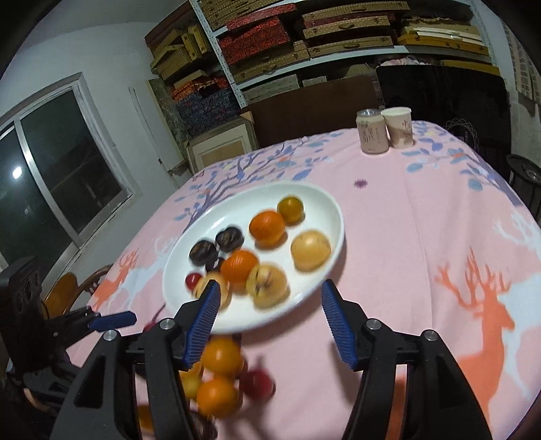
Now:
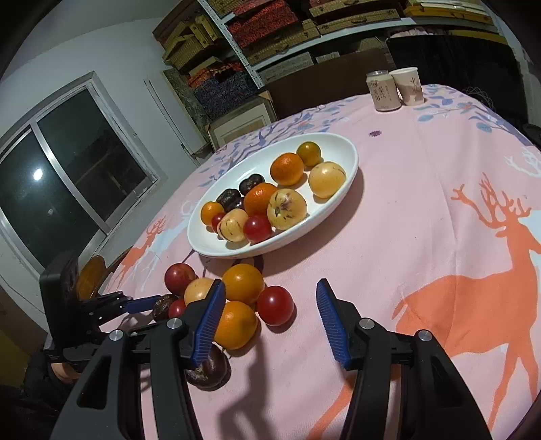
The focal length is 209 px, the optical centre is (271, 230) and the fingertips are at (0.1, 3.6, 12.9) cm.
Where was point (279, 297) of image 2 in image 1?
[258, 381]
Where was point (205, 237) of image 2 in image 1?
[180, 296]
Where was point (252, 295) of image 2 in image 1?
[233, 371]
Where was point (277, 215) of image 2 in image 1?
[257, 293]
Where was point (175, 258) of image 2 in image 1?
[149, 307]
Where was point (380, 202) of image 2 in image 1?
[363, 276]
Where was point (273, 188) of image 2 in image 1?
[253, 258]
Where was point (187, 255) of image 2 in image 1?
[160, 307]
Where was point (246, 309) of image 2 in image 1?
[227, 384]
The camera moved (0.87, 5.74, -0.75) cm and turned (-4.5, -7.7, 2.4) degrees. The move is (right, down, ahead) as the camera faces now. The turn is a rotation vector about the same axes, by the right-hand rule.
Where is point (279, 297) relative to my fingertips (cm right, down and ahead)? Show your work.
Same point in image 1: (258, 381)
Lens distortion: too large to triangulate
Depth by eye ≈ 14.7 cm
Right of the camera ≈ 0.5 cm
Down from the camera ≈ 4.9 cm
Offset = (right, down, depth) - fingertips = (0.5, 4.9, 14.7) - (0.1, 3.6, 12.9) = (0.4, 1.3, 1.8) cm
Between the fingers? maybe
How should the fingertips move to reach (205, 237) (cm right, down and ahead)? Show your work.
Same point in image 1: (180, 296)
Lens distortion: too large to triangulate
Depth by eye ≈ 27.9 cm
Right of the camera ≈ -9.2 cm
Down from the camera ≈ 1.0 cm
Offset = (right, down, depth) - fingertips = (-9.2, 1.0, 27.9) - (0.1, 3.6, 12.9) = (-9.3, -2.6, 15.0) cm
Between the fingers? no
